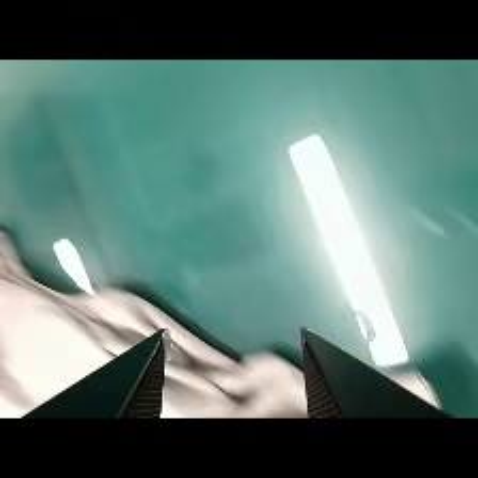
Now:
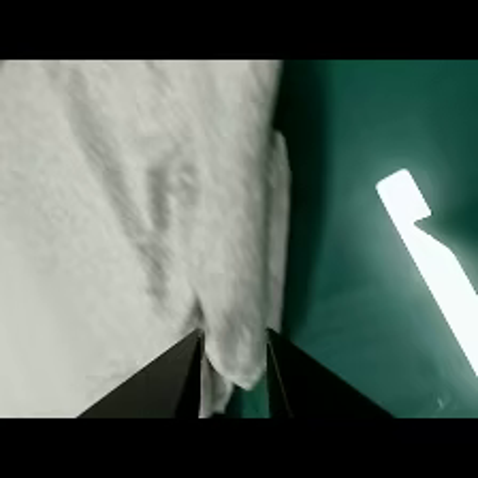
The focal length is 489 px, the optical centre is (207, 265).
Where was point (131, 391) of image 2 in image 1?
on the gripper
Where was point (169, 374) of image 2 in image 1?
on the gripper
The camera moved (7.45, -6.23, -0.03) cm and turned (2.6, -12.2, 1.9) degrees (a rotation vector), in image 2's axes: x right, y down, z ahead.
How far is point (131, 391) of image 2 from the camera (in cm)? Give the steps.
Match in image 1: it moves with the camera, so can't triangulate
Estimated depth ≈ 11.8 cm
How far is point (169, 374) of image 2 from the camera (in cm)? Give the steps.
Match in image 1: it moves with the camera, so can't triangulate
Estimated depth ≈ 12.9 cm
